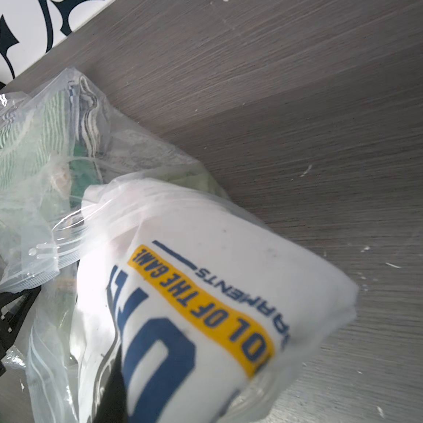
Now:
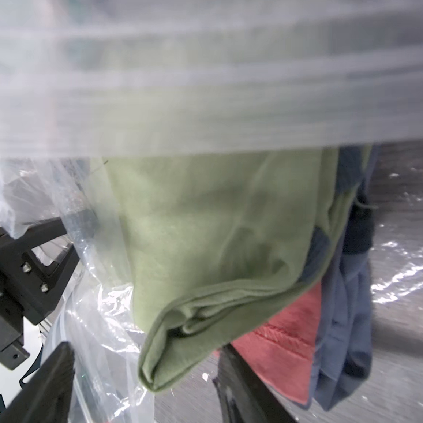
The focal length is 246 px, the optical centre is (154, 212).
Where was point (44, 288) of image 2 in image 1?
[6, 331]
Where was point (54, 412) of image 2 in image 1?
on the gripper
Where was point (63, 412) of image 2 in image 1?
on the gripper
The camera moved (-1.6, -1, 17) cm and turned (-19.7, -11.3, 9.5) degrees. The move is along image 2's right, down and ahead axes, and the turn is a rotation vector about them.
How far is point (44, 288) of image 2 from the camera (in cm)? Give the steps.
Same point in image 1: (6, 331)
Lens distortion: small, but non-square pixels can throw off triangulation
Depth ≈ 18.1 cm
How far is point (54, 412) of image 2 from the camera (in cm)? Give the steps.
Same point in image 1: it moves with the camera, so can't triangulate
Depth ≈ 8.1 cm
